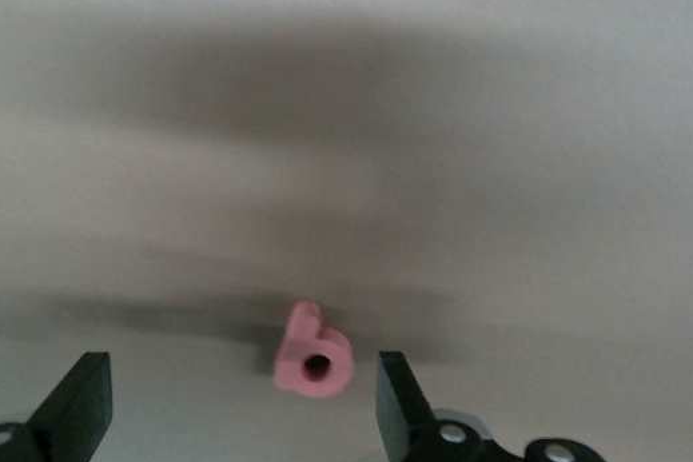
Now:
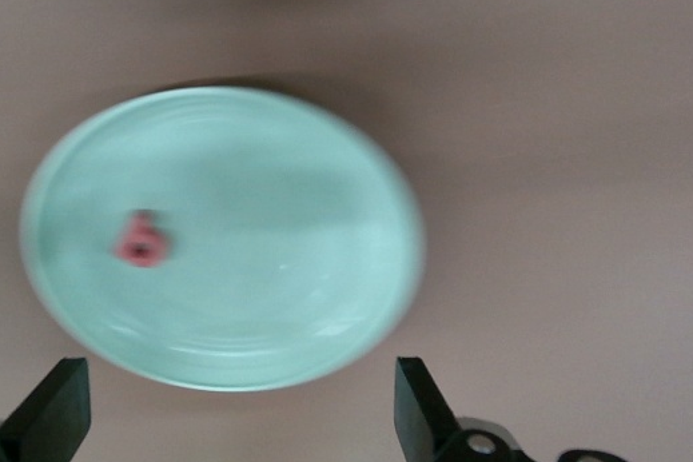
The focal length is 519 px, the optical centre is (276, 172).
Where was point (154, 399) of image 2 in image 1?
out of view
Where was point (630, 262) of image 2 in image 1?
out of view
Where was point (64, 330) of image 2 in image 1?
out of view
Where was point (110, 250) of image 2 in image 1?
out of view
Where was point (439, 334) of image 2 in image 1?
out of view
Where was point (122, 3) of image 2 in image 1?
out of view
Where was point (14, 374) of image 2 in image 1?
out of view
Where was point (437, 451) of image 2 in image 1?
on the gripper
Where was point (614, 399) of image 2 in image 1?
out of view
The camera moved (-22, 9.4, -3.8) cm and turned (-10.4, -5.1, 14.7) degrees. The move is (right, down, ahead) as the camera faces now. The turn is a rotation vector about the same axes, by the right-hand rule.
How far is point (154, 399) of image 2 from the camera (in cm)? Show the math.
In image 1: out of view, so can't triangulate
Estimated depth ≈ 35.9 cm
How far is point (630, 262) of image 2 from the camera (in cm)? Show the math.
In image 1: out of view, so can't triangulate
Estimated depth ≈ 30.2 cm
